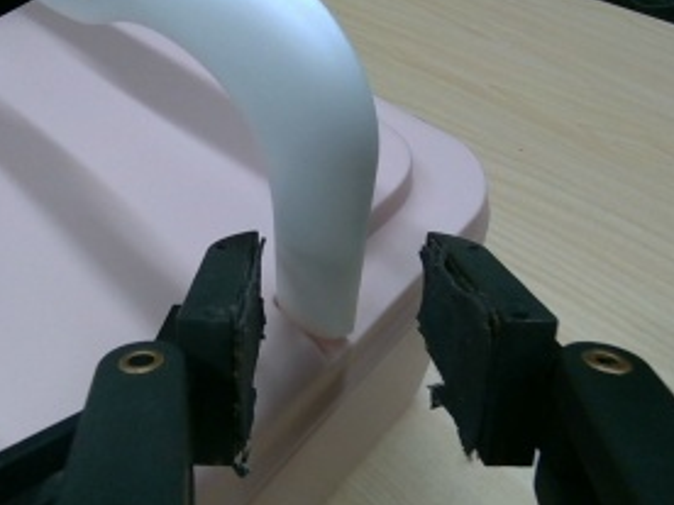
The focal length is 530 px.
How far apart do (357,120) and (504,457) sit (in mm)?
53

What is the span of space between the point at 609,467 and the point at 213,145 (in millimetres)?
146

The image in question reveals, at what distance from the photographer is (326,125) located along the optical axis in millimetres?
75

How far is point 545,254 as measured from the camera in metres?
0.322

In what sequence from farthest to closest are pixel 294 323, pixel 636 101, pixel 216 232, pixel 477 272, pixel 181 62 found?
pixel 636 101, pixel 181 62, pixel 216 232, pixel 294 323, pixel 477 272

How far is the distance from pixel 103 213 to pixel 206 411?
0.099 metres

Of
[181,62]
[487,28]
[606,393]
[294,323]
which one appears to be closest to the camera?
[606,393]

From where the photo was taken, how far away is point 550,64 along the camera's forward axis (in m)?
0.431

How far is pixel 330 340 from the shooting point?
120 mm

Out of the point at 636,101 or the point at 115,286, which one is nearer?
the point at 115,286

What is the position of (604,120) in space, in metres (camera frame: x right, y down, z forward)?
(0.191, -0.095, 0.392)

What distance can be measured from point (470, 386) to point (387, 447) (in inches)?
7.52

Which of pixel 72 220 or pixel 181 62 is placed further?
pixel 181 62

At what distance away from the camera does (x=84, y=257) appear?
0.445 ft

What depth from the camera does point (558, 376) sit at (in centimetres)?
7.2

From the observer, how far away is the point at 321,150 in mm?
77

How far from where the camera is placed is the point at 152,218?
0.150m

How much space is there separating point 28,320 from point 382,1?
461mm

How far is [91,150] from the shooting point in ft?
0.556

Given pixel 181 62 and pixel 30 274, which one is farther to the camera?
pixel 181 62

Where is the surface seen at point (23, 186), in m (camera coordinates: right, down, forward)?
(-0.099, -0.021, 0.159)

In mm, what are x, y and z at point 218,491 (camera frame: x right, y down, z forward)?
(-23, 46, 100)

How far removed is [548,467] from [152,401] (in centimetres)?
5.3
